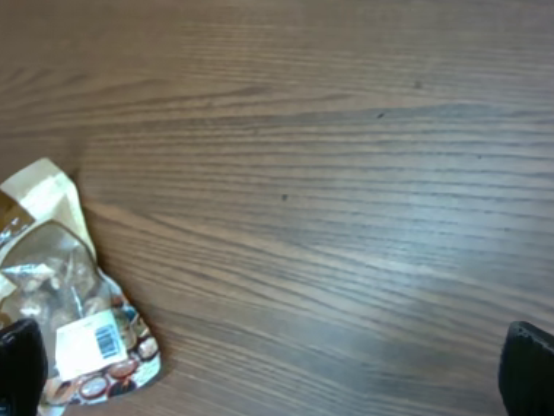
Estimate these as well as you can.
Query: Does the part of the bag at (26, 276) lie within pixel columns width / 2 to width?
[A] no
[B] yes
Result: A
Query: To spot the bag at (26, 276) near the end of an edge-to-edge sweep of the photo, should the sweep begin at the right or left edge?
[A] right
[B] left
Result: A
